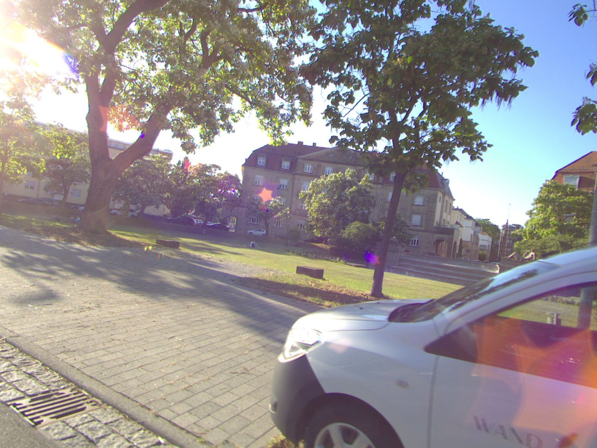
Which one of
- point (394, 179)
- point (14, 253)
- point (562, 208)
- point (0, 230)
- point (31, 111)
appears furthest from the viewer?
point (562, 208)

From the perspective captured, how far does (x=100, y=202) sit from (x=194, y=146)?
13.6ft

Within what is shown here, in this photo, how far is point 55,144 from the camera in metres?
21.2

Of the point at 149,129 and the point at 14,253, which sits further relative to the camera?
the point at 149,129

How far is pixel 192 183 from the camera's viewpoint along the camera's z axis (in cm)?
5800

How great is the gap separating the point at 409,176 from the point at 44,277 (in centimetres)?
862

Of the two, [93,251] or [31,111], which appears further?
[31,111]

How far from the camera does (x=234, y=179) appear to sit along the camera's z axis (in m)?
62.6

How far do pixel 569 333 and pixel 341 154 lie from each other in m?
7.94

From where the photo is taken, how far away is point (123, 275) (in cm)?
799

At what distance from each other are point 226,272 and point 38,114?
61.9ft

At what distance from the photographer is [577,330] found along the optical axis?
2.77 m

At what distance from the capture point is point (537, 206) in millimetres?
51158

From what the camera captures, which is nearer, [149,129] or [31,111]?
[149,129]

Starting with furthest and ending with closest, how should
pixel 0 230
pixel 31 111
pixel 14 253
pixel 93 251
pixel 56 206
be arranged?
pixel 56 206 → pixel 31 111 → pixel 0 230 → pixel 93 251 → pixel 14 253

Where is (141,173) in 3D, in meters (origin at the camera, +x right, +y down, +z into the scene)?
(-23.09, -7.21, 54.58)

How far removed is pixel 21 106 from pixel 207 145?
9313mm

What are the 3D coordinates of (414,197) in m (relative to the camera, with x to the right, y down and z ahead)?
(3.15, -0.70, 9.97)

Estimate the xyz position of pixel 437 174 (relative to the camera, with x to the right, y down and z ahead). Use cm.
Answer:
(313, -106, 832)

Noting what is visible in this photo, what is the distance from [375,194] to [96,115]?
6790 centimetres

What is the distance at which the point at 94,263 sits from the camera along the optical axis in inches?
358

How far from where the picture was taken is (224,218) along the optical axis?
78.9 meters

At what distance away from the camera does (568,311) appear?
1.72 metres
